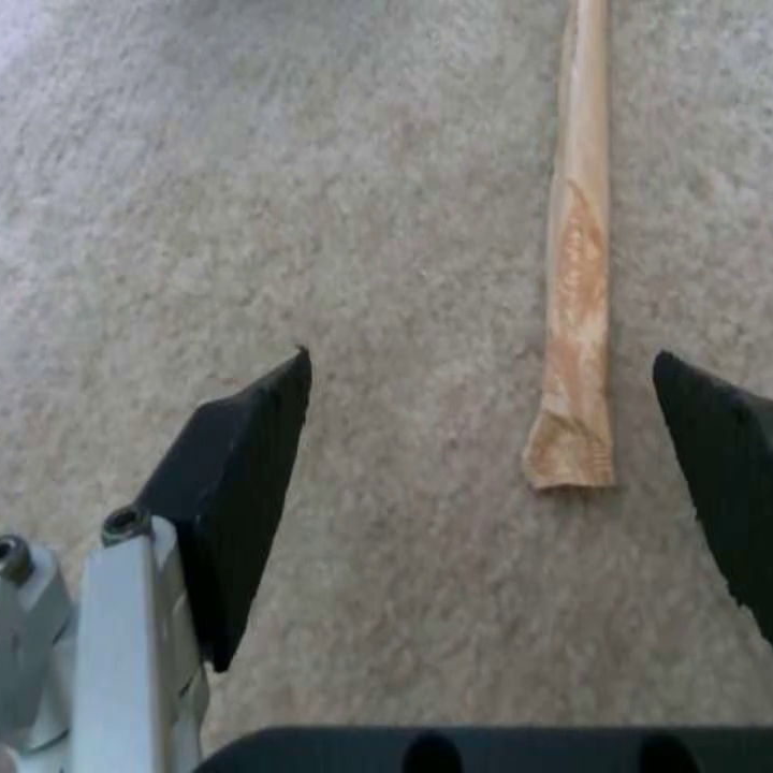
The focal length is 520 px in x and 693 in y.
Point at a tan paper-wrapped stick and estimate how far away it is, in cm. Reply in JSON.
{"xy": [569, 449], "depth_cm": 12.7}
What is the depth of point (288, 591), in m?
0.141
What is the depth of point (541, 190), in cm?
17.1
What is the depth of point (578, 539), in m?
0.126
